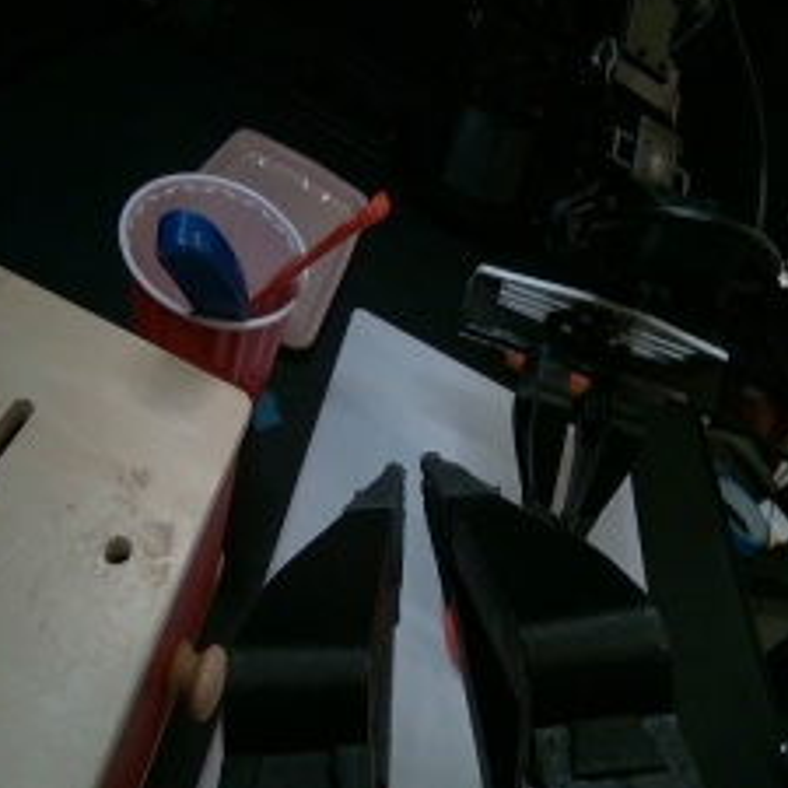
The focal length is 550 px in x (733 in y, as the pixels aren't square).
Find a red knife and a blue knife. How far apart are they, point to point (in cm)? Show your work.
Red knife: at (341, 236), depth: about 24.6 cm
Blue knife: at (204, 257), depth: about 21.4 cm
Offset in the image plane: about 5.2 cm
Depth offset = 24.6 - 21.4 = 3.2 cm
Straight-line distance = sqrt(offset in the image plane^2 + depth offset^2) = sqrt(5.2^2 + 3.2^2) = 6.1 cm
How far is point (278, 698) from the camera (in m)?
0.070
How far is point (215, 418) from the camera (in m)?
0.224
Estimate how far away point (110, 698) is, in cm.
15.9
